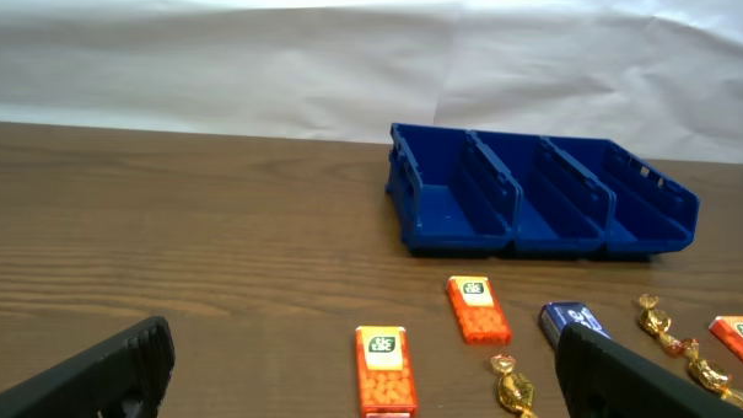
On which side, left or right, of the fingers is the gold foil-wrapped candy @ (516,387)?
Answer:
Right.
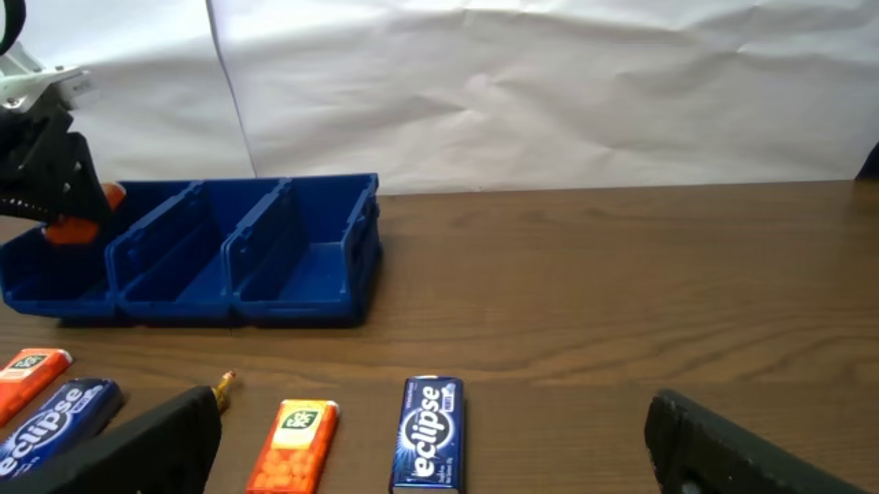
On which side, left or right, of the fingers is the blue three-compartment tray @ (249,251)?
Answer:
Left.
